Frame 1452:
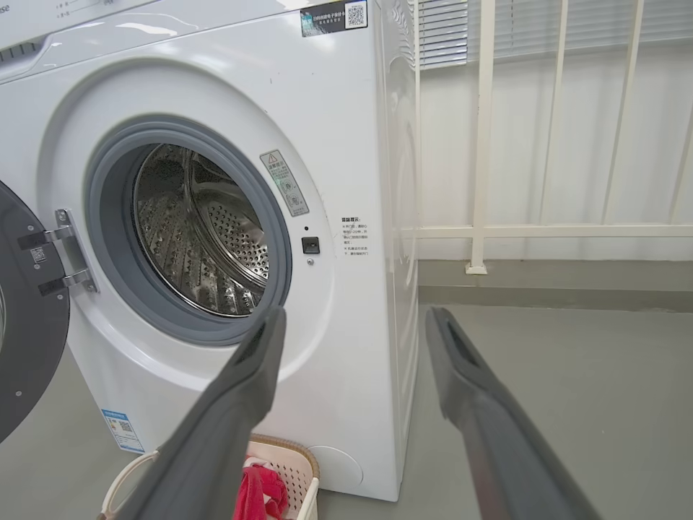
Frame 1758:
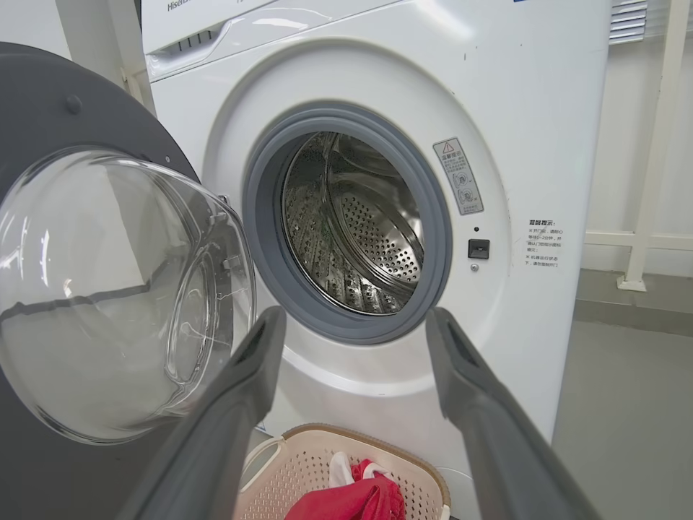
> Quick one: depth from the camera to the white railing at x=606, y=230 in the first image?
45.7 in
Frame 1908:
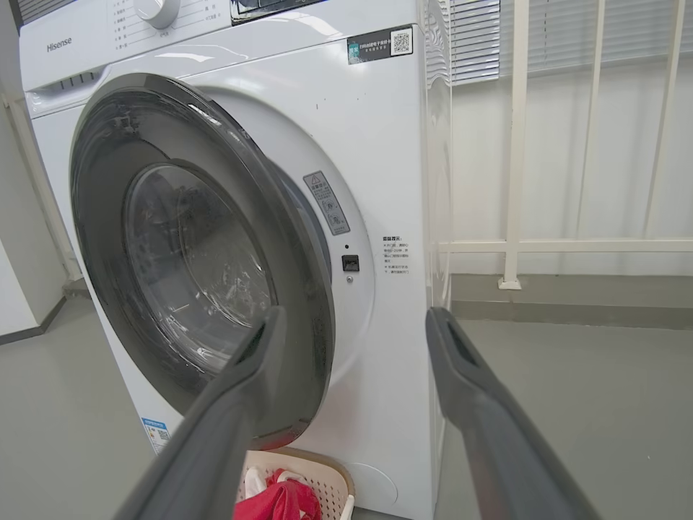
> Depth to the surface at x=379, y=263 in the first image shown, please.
16.1 in
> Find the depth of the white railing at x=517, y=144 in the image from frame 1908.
44.9 in
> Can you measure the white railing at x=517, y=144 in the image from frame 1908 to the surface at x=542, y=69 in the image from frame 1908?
10.3 in
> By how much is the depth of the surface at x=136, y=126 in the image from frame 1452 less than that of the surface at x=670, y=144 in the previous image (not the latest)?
23.3 in
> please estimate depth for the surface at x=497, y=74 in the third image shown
48.8 in
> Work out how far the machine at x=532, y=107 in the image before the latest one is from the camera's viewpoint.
12.1 in
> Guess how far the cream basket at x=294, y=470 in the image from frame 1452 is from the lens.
20.6 in
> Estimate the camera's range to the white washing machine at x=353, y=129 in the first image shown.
14.6 in
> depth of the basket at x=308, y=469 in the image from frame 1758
22.7 in
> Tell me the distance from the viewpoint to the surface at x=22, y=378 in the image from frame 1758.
8.9 in
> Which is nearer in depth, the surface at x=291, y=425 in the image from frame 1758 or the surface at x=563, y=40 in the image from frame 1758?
the surface at x=563, y=40 in the image from frame 1758
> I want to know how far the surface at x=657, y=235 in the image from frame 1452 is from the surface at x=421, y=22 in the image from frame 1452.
41.2 in
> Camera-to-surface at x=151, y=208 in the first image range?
29.4 in
